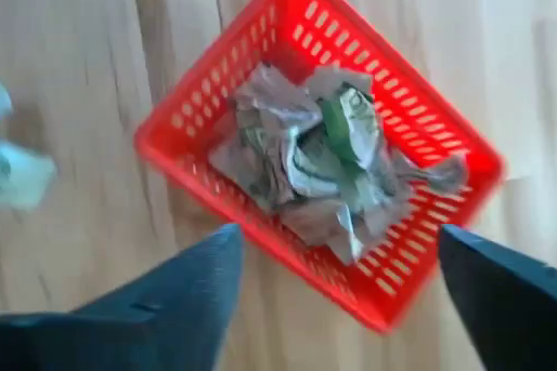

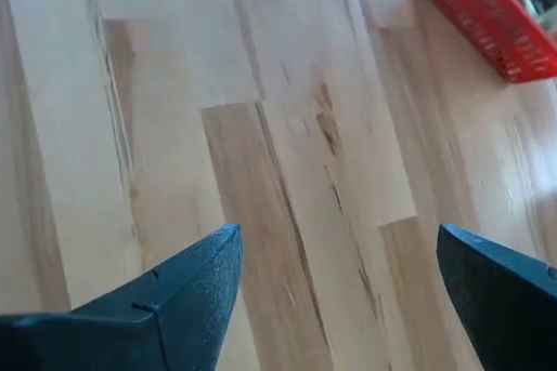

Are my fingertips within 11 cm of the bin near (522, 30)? No.
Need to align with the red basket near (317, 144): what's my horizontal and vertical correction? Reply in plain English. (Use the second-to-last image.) Shift 0.7 cm to the left and 0.7 cm up.
